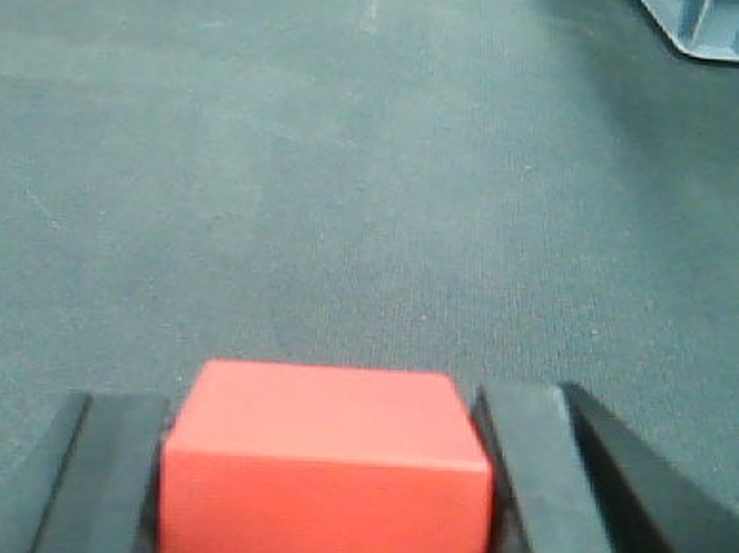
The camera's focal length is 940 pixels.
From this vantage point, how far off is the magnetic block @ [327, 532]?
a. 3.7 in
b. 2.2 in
a

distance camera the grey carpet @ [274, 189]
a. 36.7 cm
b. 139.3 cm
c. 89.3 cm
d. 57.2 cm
d

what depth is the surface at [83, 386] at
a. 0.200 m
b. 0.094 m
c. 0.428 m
c

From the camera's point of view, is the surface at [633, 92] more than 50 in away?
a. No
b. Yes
a

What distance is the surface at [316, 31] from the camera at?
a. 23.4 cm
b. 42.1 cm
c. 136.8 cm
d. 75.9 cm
d

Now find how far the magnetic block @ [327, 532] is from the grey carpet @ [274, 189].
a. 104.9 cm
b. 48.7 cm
b

